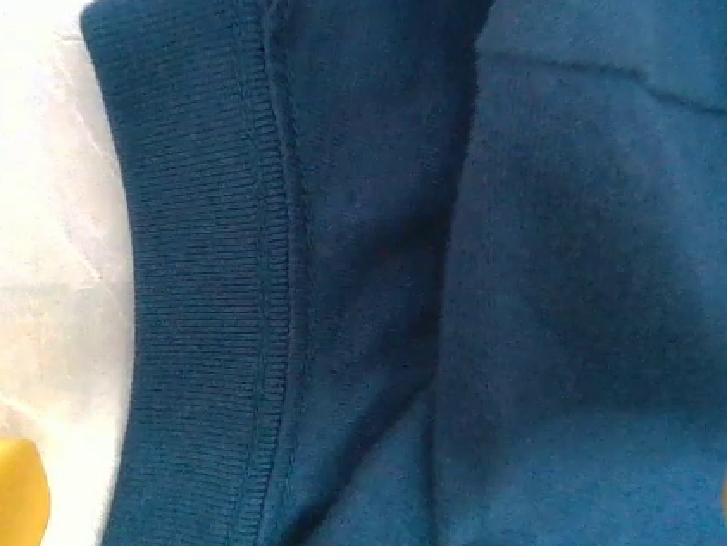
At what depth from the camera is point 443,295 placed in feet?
0.36

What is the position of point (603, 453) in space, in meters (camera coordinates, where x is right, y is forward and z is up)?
(0.040, 0.115, -0.030)

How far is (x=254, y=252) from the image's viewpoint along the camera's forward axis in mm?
103

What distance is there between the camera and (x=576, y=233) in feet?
0.34

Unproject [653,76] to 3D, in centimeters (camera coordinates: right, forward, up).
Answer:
(4.5, 10.1, 3.0)

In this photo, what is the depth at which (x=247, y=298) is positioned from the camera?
4.11 inches

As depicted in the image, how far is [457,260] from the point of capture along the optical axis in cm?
10.7

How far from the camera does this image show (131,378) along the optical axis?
10.4 centimetres

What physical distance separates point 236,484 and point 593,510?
0.06m

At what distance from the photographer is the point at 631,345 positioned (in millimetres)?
109

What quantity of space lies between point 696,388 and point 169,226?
0.09 metres

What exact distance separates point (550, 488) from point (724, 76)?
75 millimetres

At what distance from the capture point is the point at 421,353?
0.11m

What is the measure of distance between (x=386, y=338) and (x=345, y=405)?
0.042 feet

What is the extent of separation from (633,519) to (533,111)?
72 millimetres

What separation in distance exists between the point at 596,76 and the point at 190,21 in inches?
2.33

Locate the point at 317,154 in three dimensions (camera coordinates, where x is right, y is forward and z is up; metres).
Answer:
(-0.007, 0.103, 0.018)

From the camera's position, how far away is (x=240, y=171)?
0.326ft
